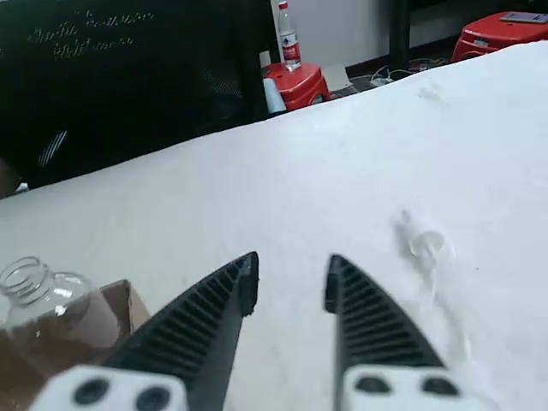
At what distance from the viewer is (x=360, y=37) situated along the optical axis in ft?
6.22

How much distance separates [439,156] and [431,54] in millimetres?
1907

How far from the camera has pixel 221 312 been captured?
0.342 feet

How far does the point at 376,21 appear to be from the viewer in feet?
6.14

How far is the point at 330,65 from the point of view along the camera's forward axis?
1932mm

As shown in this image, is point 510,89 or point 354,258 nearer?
point 354,258

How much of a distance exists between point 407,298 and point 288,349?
8.6cm

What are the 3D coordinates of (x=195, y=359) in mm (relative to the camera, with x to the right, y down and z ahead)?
(-19, 34, 87)

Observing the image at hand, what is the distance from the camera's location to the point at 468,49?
137.7 cm

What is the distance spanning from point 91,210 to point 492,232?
376mm

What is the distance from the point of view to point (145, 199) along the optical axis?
1.325 feet

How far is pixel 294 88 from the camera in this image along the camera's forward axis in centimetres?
123.2

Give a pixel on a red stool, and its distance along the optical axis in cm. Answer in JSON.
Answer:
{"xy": [295, 81], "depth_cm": 126.2}

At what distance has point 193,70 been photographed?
54.1cm

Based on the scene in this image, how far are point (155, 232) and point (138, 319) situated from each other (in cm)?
14.1

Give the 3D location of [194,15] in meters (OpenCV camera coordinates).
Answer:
(-0.109, -0.238, 0.485)

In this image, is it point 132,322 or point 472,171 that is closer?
point 132,322

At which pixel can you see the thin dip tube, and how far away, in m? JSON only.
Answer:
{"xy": [445, 295], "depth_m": 0.256}

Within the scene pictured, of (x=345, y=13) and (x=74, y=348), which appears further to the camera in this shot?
(x=345, y=13)
